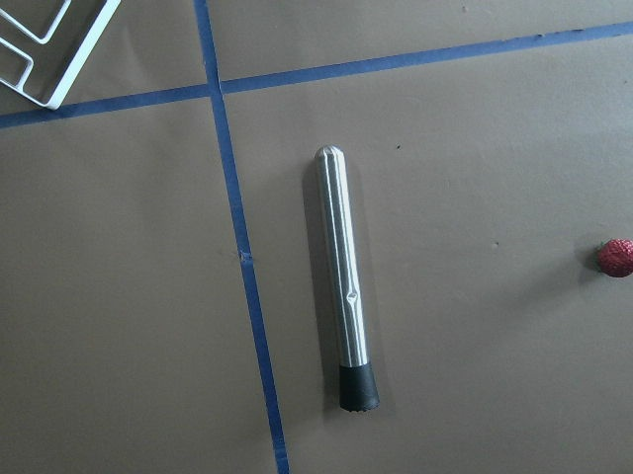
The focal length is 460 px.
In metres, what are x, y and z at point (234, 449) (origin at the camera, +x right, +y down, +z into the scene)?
(-0.067, 0.173, 0.377)

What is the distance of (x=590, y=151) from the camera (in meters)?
0.380

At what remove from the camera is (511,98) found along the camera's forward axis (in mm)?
373

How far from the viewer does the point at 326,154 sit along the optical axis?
1.157 feet

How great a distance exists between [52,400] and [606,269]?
0.457 metres

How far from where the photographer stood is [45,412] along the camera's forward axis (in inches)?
14.33

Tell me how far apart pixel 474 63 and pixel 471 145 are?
0.065 meters

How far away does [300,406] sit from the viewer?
0.379 metres

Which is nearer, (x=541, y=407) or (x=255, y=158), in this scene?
(x=255, y=158)

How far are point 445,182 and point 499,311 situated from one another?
118mm

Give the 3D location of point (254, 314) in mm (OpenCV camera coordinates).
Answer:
(-50, 61, 371)

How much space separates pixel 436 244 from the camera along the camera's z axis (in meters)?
0.377

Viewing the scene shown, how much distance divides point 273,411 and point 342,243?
0.150m

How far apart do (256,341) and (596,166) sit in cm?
31.6

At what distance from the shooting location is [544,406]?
39.2cm

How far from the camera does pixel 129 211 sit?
0.359m

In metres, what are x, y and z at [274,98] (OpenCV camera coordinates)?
(-0.033, -0.111, 0.361)

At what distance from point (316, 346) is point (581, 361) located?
227 millimetres

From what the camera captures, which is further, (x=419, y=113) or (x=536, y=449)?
(x=536, y=449)

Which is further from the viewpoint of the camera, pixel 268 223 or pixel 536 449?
pixel 536 449

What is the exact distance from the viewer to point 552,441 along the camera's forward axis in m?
0.395
